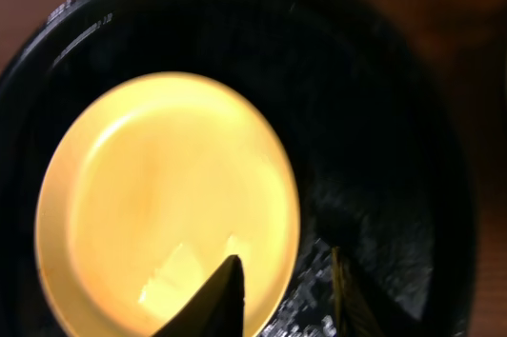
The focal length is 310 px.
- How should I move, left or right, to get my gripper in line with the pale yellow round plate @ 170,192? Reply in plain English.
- Left, judging by the image.
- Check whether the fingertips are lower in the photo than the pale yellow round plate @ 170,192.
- Yes.
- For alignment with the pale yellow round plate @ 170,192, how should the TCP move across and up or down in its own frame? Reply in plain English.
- Move 76 mm to the left and 34 mm down.
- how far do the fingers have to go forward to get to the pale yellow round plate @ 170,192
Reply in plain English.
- About 111 mm along the axis.
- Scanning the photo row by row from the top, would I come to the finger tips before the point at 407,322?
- Yes.
